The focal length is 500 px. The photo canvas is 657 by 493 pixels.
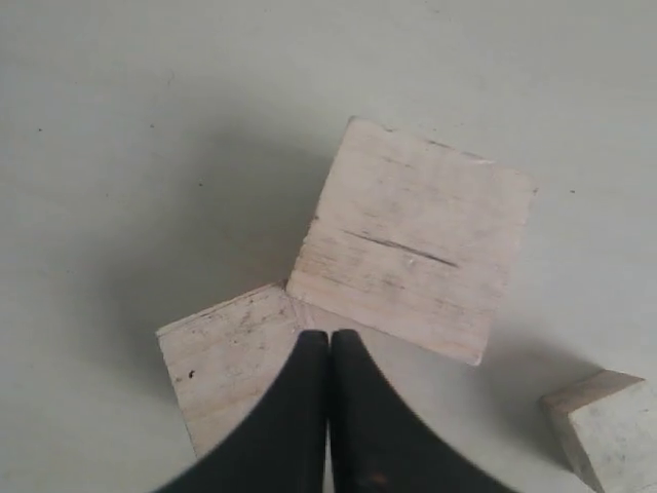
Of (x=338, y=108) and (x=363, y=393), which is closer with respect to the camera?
(x=363, y=393)

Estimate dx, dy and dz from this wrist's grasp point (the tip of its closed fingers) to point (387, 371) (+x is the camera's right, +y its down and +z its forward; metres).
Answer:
(0.031, 0.043, 0.151)

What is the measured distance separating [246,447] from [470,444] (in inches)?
8.84

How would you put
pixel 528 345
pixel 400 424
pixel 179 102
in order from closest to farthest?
pixel 400 424, pixel 528 345, pixel 179 102

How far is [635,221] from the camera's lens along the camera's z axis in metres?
0.270

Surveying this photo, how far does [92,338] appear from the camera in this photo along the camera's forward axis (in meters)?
0.285

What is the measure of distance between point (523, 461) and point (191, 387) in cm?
17.2

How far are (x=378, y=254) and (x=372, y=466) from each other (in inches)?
5.28

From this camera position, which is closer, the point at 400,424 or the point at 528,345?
the point at 400,424

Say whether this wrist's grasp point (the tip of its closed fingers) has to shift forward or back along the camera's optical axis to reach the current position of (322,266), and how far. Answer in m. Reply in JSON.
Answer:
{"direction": "forward", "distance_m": 0.078}

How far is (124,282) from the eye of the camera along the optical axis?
28.8cm

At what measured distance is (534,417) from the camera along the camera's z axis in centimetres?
26.1

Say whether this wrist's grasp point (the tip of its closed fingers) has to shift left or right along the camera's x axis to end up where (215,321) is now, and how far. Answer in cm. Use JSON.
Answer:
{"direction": "left", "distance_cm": 4.8}

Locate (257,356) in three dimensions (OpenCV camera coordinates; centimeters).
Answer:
(-2.9, 5.4, 21.2)

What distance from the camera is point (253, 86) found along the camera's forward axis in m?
0.297

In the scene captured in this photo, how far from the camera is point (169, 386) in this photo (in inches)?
10.95

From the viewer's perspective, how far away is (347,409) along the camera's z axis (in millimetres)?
84

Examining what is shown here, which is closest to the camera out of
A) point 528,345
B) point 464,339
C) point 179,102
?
point 464,339

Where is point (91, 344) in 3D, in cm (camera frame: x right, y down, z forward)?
(-13.1, 6.6, 28.5)

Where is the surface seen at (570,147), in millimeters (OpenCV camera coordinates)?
(132, -43, 277)

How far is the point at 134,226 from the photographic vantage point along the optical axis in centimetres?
29.1

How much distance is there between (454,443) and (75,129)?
276 millimetres

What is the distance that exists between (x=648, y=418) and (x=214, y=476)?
0.223m

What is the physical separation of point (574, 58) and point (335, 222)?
7.18 inches

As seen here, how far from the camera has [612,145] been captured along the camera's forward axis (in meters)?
0.276

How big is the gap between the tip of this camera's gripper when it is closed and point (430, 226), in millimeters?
93
